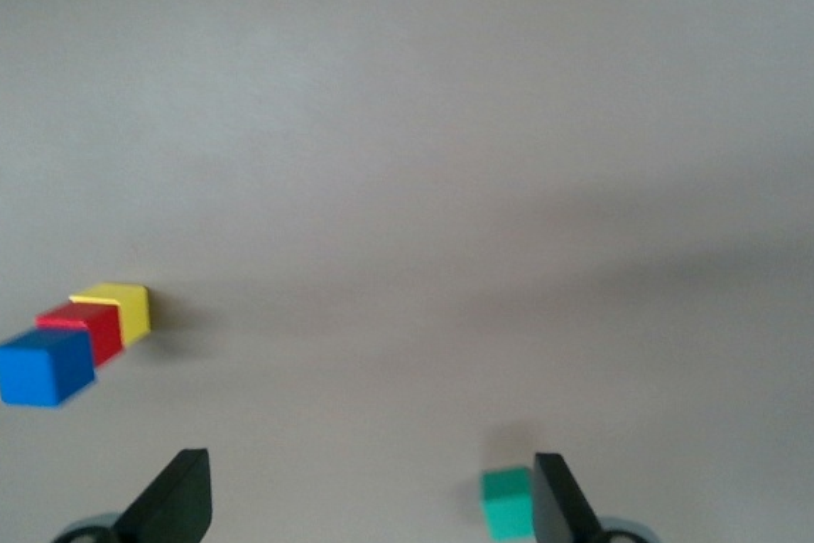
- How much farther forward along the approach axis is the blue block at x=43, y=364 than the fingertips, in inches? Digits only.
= 10.1
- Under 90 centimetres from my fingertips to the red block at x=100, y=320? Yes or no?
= Yes.
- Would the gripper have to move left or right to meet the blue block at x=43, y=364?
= left
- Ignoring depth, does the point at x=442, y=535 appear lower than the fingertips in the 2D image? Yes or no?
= Yes.
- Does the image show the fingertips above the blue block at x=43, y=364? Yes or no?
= No.
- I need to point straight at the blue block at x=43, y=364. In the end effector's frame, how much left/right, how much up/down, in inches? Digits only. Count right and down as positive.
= [-10.8, 1.8]
